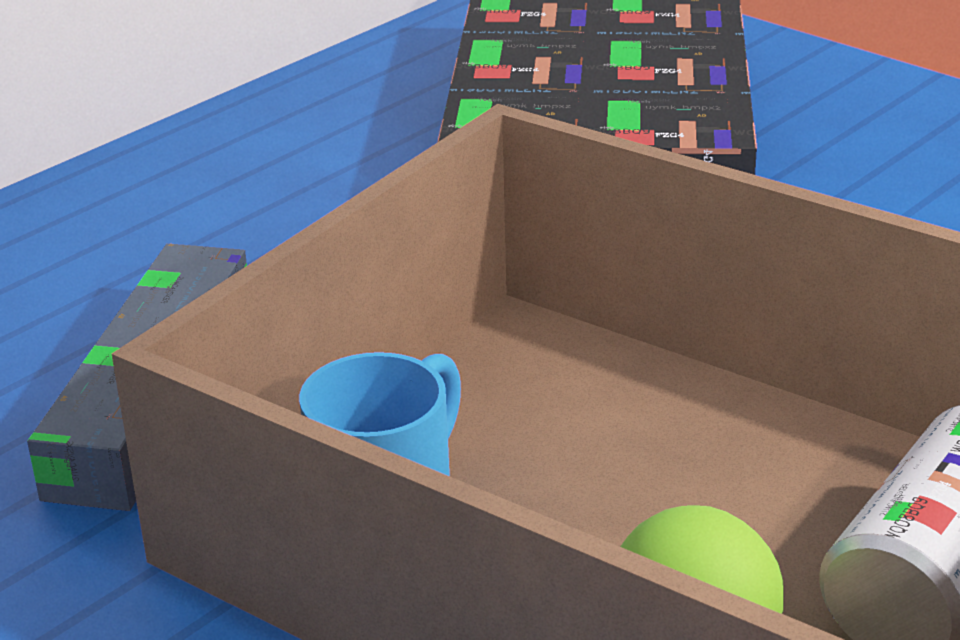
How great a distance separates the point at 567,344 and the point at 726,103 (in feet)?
0.755

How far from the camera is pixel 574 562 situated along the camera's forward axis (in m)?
0.652

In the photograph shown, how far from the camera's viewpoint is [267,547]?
30.21 inches

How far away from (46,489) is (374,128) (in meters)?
0.439

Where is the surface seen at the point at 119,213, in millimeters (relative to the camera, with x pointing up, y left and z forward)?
(69, 234, 1128)

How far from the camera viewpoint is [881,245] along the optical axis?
856 mm

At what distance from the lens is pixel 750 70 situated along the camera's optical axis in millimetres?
1287

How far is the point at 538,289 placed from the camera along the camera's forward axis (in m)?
1.007

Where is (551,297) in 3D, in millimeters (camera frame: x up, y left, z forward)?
(13, -41, 1004)

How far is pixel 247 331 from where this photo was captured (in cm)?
82.9

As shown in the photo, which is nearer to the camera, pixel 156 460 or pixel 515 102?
pixel 156 460

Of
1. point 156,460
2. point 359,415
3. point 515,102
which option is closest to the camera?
point 156,460

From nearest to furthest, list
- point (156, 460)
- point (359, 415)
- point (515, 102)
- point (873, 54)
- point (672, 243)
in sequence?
1. point (156, 460)
2. point (359, 415)
3. point (672, 243)
4. point (515, 102)
5. point (873, 54)

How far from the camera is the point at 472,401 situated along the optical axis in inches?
36.76

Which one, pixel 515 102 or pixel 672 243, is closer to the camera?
pixel 672 243

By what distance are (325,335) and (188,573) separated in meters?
0.142

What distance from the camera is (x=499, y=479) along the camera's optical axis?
876 mm

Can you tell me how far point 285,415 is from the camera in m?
0.726

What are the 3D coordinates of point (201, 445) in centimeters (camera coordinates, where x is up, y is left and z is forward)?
(-5.5, 12.2, 76.1)

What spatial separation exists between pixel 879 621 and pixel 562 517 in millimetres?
169

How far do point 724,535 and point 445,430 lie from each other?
14.9 centimetres

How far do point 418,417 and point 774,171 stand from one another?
0.411m

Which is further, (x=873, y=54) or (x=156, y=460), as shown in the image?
(x=873, y=54)
